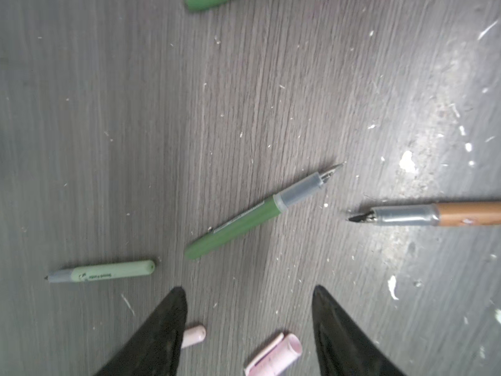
To point the jaws dead-on at the pink cap @ (x=273, y=356), how much should they move horizontally and vertically in the gripper's own frame? No need to be exact.
right: 2 cm, down: 9 cm

How would you describe where the orange-brown pen @ (x=459, y=213) is, relative to the fingers, on all three gripper axes? No need to be exact.
right: 11 cm, up: 2 cm, forward: 3 cm

I need to know which of the pale green pen @ (x=104, y=272) and the dark green pen @ (x=250, y=216) is closer to the gripper fingertips.
the dark green pen

Moving forward 5 cm along where it's aimed, does the hand stay short of the pink cap @ (x=273, y=356)? True or false?
false

